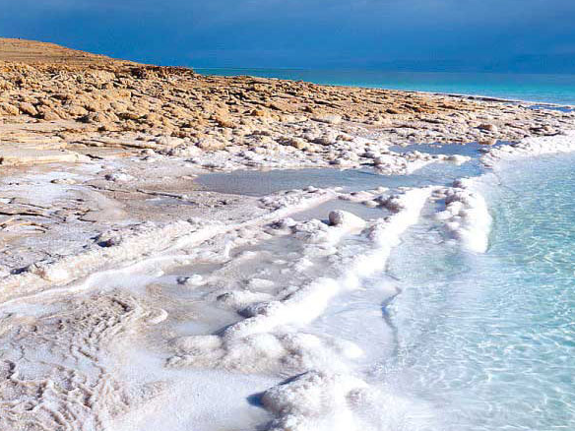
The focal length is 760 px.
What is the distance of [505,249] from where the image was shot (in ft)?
27.7

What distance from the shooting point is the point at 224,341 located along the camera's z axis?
15.9 ft

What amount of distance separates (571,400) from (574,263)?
3.53 meters

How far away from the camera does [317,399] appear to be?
4.19m

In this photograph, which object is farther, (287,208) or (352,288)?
(287,208)

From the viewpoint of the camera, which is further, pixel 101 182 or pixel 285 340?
pixel 101 182

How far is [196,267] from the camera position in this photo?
6494mm

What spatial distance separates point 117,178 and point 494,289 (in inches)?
199

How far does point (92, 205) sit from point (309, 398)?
4.75m

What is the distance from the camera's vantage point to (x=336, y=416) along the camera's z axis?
4.11 metres

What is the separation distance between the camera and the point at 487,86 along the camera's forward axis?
66760 mm

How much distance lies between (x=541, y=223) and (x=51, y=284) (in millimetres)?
6530

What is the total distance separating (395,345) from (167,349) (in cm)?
163

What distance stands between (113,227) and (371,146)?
9.83 meters

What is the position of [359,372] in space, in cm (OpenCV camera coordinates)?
(43, 99, 481)

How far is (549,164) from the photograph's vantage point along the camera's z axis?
52.0 ft

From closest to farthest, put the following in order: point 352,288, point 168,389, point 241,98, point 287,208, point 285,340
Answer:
point 168,389
point 285,340
point 352,288
point 287,208
point 241,98

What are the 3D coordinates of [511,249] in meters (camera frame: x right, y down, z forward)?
(2.30, 0.39, 8.46)

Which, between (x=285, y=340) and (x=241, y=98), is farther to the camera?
(x=241, y=98)

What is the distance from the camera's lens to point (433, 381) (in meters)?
4.81

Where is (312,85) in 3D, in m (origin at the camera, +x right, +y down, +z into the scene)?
(0.80, -5.23, 32.18)

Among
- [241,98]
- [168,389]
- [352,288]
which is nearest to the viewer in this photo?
[168,389]

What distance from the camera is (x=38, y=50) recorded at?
42475 mm
